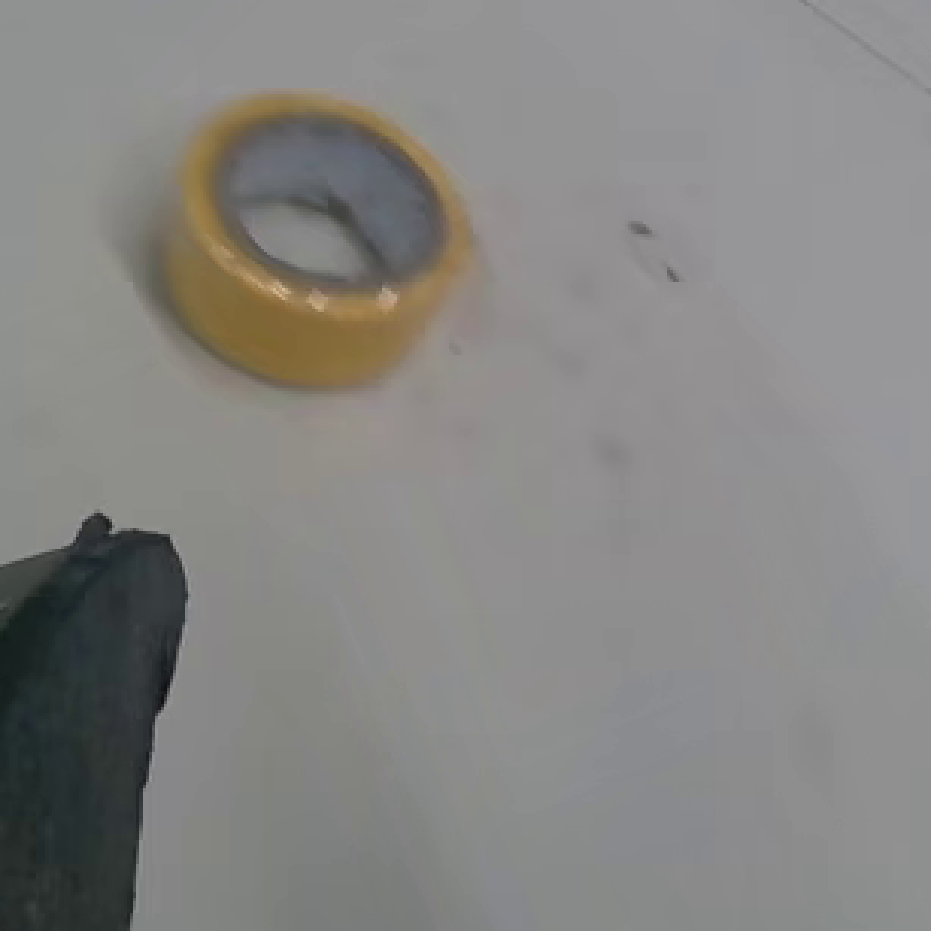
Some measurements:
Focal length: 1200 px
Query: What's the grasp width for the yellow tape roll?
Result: 4.2 centimetres
